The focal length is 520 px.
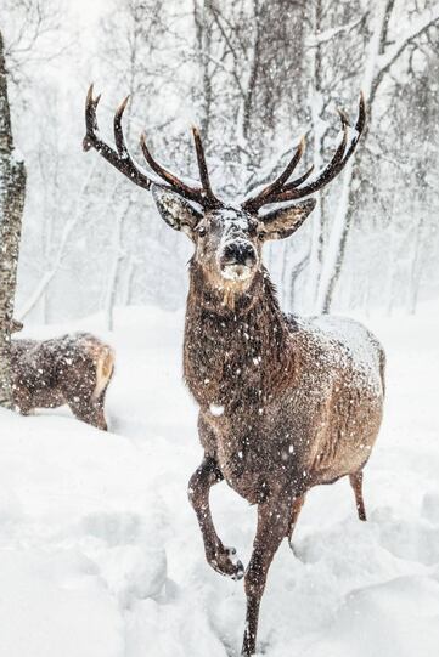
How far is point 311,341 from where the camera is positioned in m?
3.10

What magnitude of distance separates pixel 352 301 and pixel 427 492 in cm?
3639

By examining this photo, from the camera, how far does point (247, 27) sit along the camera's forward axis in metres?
10.4

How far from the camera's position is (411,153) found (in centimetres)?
1222

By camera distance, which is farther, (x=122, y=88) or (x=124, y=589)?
(x=122, y=88)

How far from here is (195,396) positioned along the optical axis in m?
2.68

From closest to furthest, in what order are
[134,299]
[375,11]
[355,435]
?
[355,435], [375,11], [134,299]

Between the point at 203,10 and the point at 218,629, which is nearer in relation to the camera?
the point at 218,629

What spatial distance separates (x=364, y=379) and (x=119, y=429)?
14.4 ft

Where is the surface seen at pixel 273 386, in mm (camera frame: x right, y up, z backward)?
(277, -302, -2683)

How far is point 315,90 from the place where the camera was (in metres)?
9.88

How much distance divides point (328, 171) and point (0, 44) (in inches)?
170

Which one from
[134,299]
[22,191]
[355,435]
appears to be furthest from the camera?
[134,299]

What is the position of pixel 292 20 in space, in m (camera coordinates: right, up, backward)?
(1.52, 6.42, -10.60)

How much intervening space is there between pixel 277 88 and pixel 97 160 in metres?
7.21

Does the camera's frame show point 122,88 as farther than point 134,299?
No

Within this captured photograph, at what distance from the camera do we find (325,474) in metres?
3.17

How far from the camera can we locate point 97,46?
1565 centimetres

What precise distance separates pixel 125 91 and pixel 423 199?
10.9m

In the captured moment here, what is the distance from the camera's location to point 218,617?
9.04 feet

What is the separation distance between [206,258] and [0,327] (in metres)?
3.79

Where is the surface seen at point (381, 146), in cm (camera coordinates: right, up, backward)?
(291, 328, -920)

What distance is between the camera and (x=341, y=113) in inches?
112
